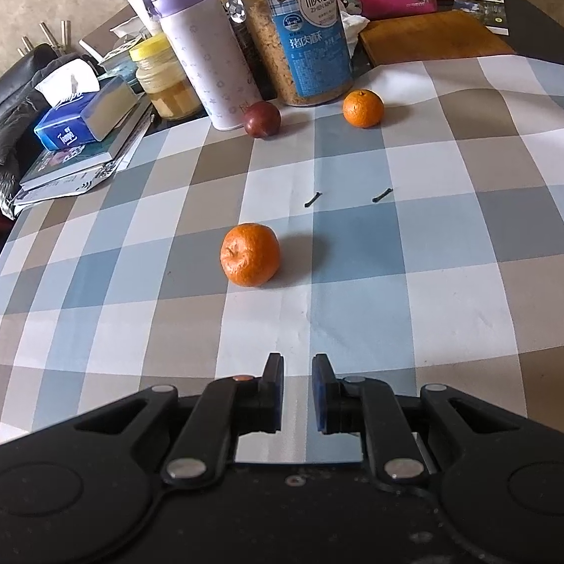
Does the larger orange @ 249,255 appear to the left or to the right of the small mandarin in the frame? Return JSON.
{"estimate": "left"}

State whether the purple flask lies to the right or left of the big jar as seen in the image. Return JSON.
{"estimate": "left"}

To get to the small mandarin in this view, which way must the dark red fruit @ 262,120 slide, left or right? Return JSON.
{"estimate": "right"}

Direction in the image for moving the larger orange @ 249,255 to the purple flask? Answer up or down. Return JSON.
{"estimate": "up"}

